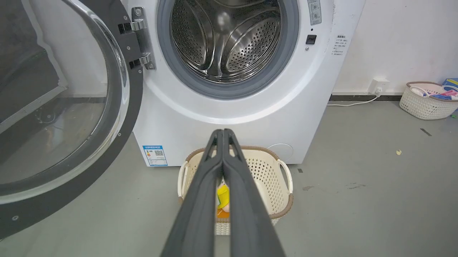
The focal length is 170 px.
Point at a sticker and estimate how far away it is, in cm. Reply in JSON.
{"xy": [155, 154], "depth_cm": 63.1}
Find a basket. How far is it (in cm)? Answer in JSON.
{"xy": [264, 162], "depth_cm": 59.6}
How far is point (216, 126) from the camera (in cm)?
55.6
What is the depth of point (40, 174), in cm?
25.8
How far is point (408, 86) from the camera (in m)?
1.027
